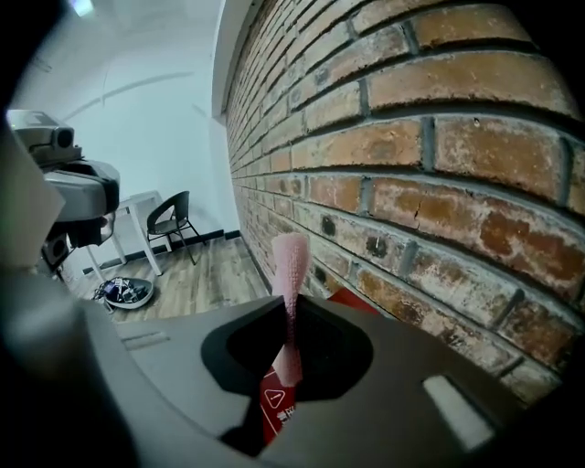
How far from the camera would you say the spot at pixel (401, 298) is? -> It's about 12.9 cm away.
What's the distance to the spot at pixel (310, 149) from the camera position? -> Somewhere near 21.4 cm.
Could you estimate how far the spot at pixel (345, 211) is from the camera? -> Maybe 18.4 cm.
